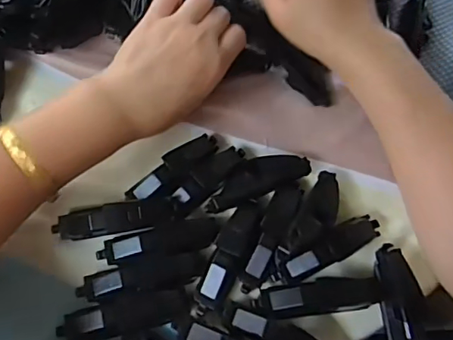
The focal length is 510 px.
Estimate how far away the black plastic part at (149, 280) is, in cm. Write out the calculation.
Edge pixels: (77, 289), (205, 266)
True size ≈ 8.1 cm
Size in the image = √((205 − 77)² + (289 − 266)²) = 130 px
Depth = focal length × true size ÷ size in the image = 510 × 8.1 ÷ 130 = 31.8 cm
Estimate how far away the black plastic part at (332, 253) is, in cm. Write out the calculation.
Edge pixels: (272, 274), (379, 227)
True size ≈ 7.5 cm
Size in the image = √((379 − 272)² + (274 − 227)²) = 117 px
Depth = focal length × true size ÷ size in the image = 510 × 7.5 ÷ 117 = 32.7 cm
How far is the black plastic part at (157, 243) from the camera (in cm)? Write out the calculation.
Edge pixels: (97, 252), (218, 230)
True size ≈ 7.9 cm
Size in the image = √((218 − 97)² + (252 − 230)²) = 123 px
Depth = focal length × true size ÷ size in the image = 510 × 7.9 ÷ 123 = 32.8 cm
